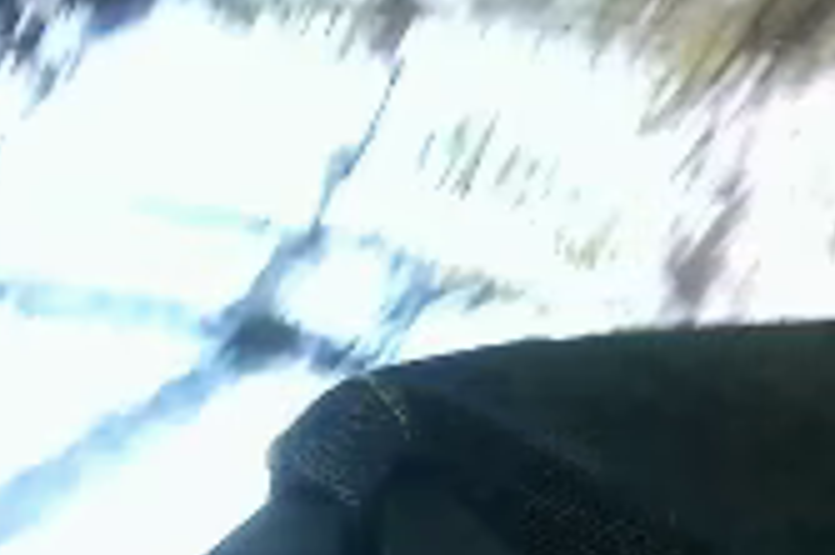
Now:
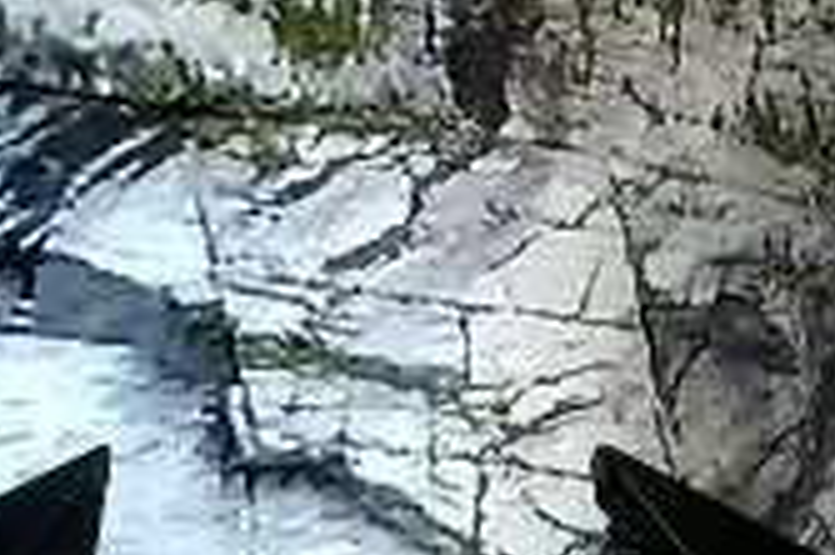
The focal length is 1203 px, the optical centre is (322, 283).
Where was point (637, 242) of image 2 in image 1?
out of view
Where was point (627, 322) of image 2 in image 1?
out of view
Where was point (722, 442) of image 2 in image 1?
out of view
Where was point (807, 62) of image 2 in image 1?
out of view
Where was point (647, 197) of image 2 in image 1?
out of view
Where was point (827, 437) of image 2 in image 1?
out of view
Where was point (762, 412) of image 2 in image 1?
out of view
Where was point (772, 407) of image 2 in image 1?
out of view
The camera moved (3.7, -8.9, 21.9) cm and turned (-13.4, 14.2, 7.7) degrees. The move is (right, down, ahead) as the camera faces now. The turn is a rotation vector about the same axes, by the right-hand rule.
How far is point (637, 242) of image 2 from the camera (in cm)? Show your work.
Match in image 1: out of view, so can't triangulate
Estimated depth ≈ 33.3 cm
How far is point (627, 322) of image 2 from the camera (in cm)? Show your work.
Match in image 1: out of view, so can't triangulate
Estimated depth ≈ 33.3 cm
